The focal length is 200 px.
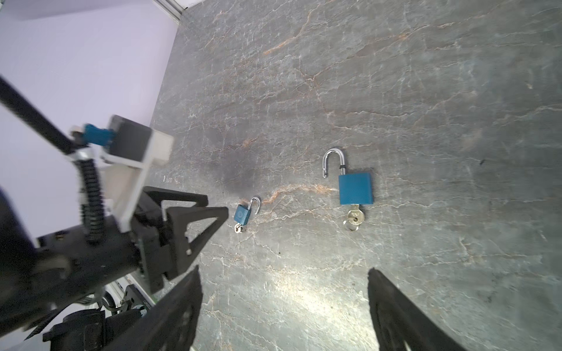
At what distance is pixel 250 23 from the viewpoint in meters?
0.422

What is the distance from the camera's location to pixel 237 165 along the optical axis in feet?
1.190

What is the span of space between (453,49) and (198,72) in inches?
19.82

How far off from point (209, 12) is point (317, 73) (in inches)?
16.44

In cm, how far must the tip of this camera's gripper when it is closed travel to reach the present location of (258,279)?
23.0

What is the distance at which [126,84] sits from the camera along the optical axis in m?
0.587

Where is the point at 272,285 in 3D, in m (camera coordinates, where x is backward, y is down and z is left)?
(-0.281, 0.157, 0.018)

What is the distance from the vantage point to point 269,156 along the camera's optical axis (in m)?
0.327

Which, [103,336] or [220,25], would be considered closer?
[103,336]

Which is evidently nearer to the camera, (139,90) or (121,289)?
(121,289)

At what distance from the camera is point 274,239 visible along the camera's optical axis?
0.962 feet

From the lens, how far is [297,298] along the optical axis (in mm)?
259

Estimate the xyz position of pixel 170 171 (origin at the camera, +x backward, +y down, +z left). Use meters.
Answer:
(-0.484, 0.006, 0.281)

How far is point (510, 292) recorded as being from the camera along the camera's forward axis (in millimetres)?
165

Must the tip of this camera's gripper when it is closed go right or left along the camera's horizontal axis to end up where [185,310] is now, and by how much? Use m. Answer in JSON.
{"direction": "left", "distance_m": 0.039}

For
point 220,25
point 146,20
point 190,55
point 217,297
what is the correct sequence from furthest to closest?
1. point 146,20
2. point 190,55
3. point 220,25
4. point 217,297

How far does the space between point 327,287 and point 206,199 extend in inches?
7.70

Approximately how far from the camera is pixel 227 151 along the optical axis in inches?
15.15

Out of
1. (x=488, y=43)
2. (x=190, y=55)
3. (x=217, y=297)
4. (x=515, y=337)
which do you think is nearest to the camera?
(x=515, y=337)

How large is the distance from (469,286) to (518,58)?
0.209m

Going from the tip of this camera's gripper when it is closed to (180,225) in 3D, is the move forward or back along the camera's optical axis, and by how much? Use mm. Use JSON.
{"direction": "forward", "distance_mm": 101}

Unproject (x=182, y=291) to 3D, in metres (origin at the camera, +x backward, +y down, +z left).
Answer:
(-0.077, 0.045, 0.040)

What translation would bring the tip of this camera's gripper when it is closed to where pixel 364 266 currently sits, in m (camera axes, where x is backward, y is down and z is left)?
(-0.131, 0.054, -0.093)

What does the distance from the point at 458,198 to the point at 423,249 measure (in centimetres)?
5.8

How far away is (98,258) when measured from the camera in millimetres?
166

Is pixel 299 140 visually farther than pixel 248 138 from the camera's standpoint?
No

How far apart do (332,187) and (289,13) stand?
31.5 centimetres
